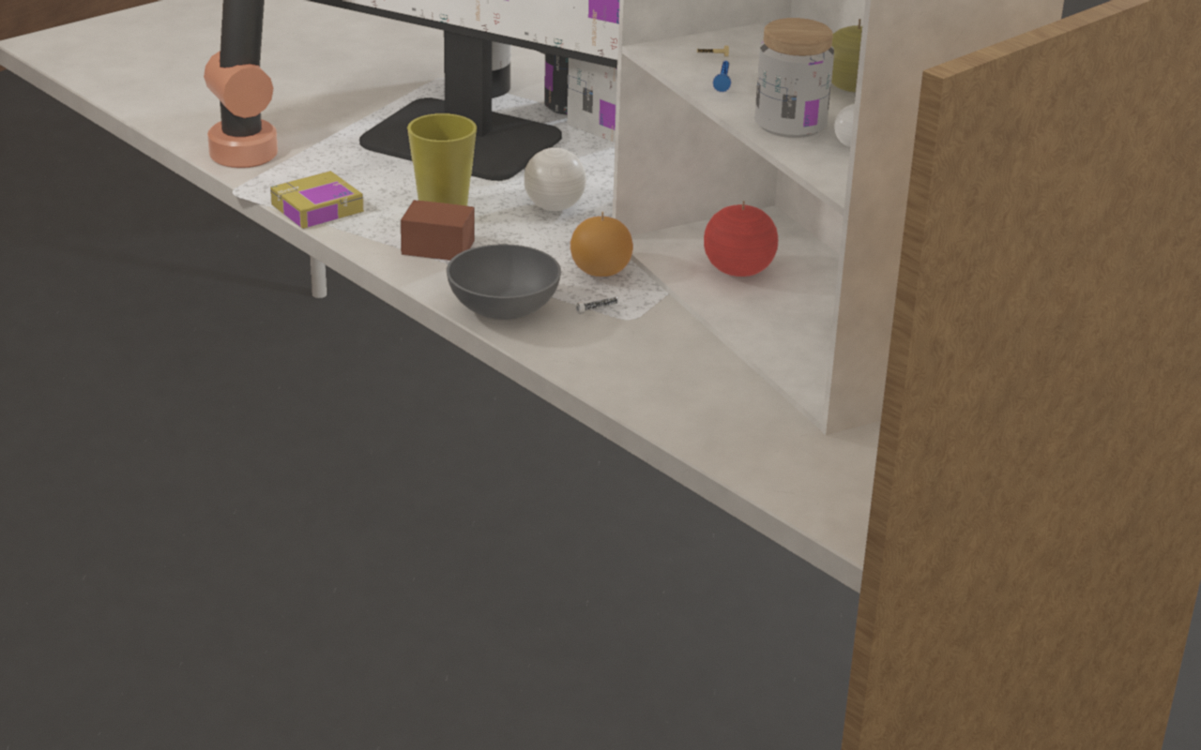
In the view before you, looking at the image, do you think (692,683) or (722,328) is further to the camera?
(692,683)

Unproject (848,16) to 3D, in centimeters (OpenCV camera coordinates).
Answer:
(26.7, -38.7, 212.8)

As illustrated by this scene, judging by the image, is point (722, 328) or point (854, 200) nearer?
point (854, 200)

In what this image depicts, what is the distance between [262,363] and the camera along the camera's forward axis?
366.1 centimetres

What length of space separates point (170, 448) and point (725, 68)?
166.3 cm

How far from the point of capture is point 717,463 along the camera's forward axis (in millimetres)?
1887

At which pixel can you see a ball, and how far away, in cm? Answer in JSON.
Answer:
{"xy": [554, 179], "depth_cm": 229.3}

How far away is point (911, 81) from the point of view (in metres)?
1.770

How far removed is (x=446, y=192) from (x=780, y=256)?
392 mm

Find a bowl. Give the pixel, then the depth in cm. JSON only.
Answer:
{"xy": [503, 279], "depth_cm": 216.8}

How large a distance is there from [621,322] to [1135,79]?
64.8 cm

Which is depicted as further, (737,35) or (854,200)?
(737,35)

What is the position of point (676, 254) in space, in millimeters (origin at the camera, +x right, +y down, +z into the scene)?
(86, -137, 2238)

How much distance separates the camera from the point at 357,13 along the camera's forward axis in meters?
2.881

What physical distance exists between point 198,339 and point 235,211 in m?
0.546

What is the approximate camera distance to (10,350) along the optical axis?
12.061ft

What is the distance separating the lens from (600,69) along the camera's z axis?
2.483 metres

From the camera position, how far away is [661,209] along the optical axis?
2.277 meters

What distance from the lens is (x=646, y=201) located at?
7.422 feet
